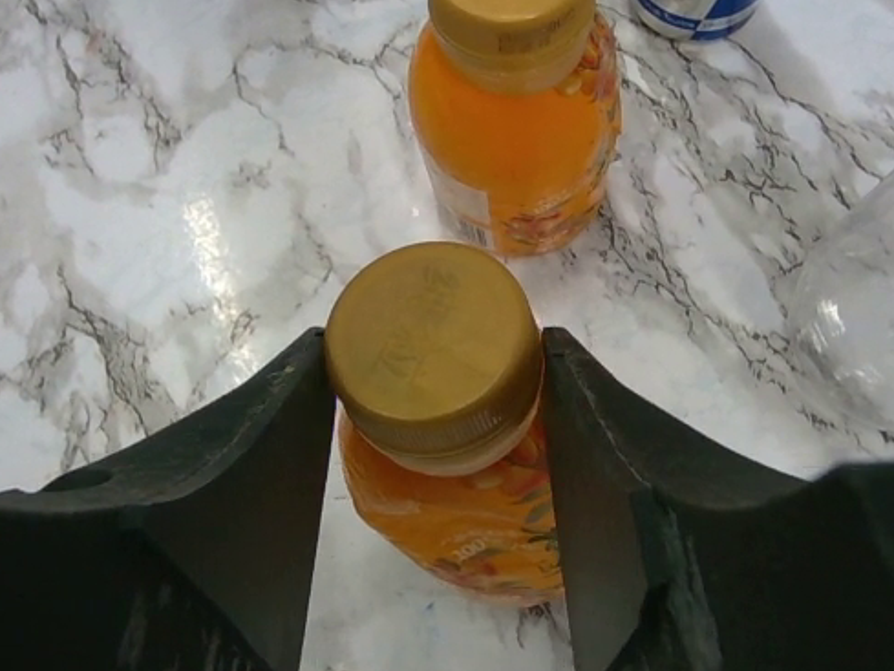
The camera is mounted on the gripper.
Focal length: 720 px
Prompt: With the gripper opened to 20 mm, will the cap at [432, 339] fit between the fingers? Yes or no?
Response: no

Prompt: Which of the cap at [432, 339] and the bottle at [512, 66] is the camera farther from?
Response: bottle

